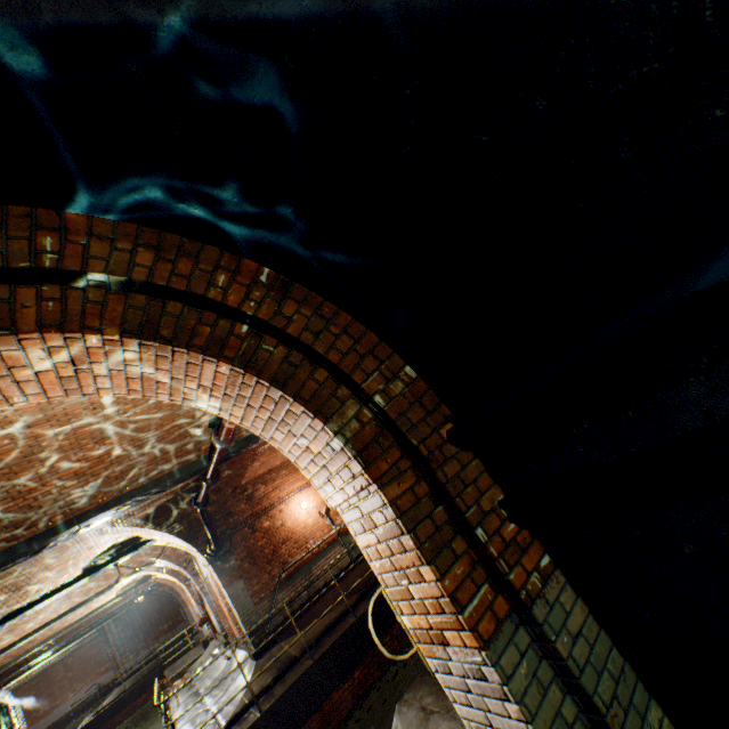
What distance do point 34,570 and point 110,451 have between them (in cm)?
516

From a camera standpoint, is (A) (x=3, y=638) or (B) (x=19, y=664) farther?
(B) (x=19, y=664)

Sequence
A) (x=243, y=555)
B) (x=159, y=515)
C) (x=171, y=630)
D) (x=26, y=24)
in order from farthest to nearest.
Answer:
1. (x=171, y=630)
2. (x=243, y=555)
3. (x=159, y=515)
4. (x=26, y=24)

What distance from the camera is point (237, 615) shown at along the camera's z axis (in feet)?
31.0

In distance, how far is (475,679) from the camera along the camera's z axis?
6.65 feet

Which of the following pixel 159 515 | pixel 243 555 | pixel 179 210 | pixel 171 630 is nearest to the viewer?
pixel 179 210

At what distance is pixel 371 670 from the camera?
8221 mm

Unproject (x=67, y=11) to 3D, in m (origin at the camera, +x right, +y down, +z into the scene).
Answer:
(-1.11, -1.31, 1.35)

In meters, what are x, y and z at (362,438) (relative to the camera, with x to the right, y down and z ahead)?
(-0.02, 0.45, 2.21)

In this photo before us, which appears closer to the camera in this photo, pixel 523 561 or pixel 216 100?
pixel 216 100

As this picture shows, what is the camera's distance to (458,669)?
2.12m

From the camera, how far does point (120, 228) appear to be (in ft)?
6.79

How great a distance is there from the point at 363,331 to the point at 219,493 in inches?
358

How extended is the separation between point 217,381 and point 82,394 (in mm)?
865

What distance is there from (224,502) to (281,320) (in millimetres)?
9366

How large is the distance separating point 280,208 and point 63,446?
421 cm

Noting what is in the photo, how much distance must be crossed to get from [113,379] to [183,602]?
29.7 meters

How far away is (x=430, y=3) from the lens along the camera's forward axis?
1.32 metres

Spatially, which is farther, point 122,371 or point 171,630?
point 171,630

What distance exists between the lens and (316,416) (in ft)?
7.11

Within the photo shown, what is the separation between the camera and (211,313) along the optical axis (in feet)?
7.22

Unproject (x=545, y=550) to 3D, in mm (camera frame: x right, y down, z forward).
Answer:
(1084, 1115, 2192)

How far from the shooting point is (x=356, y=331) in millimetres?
2437
